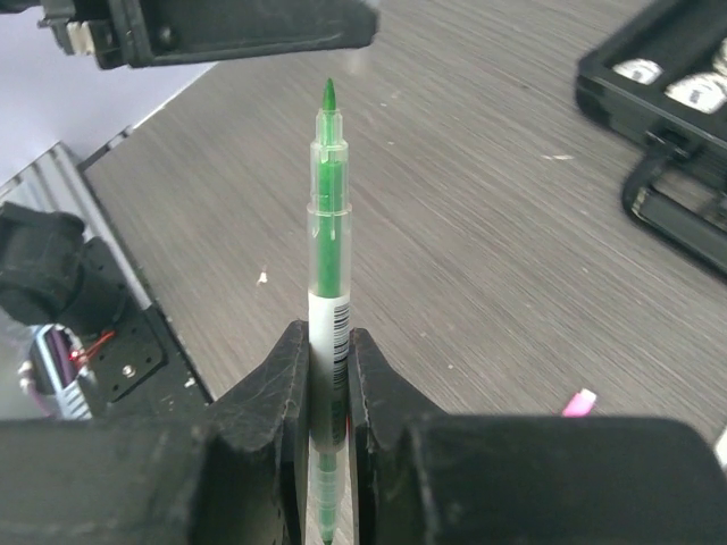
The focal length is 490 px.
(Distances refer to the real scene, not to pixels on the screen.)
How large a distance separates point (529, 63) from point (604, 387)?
330 millimetres

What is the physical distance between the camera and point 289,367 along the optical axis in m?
0.106

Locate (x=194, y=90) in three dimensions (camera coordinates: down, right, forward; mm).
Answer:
(-239, -222, 635)

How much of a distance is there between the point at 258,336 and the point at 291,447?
0.377 metres

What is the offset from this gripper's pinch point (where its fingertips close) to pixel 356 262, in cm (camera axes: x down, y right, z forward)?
(-2.9, 0.3, 30.4)

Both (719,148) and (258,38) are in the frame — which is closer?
(258,38)

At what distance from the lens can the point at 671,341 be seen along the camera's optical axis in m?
0.356

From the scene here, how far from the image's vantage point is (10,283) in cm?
36.6

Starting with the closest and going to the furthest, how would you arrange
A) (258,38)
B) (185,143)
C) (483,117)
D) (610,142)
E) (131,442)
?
(131,442), (258,38), (610,142), (483,117), (185,143)

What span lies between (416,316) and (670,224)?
0.662 ft

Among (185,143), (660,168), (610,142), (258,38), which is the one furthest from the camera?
(185,143)

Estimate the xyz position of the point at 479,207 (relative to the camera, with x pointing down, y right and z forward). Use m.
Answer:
(-0.058, 0.103, 0.445)

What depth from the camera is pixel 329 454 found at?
12.1cm

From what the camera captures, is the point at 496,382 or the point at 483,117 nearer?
the point at 496,382

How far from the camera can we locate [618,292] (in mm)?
381

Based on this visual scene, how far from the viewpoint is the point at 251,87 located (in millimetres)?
605

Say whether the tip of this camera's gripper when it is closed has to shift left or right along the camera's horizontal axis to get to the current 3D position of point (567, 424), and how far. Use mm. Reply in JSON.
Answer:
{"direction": "right", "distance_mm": 25}

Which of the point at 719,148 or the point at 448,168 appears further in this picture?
the point at 448,168

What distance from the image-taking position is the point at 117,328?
477mm

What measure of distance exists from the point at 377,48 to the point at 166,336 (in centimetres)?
40.0

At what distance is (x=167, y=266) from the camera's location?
0.512 meters

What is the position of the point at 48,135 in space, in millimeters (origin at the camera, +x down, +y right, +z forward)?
(-186, -429, 645)

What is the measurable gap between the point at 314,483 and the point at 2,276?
0.361 meters

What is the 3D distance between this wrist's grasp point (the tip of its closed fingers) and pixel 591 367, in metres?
0.280

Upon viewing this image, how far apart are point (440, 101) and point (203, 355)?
0.348 m

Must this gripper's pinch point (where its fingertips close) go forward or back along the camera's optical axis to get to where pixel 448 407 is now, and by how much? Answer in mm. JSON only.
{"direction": "forward", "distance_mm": 226}

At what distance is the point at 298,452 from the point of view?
90mm
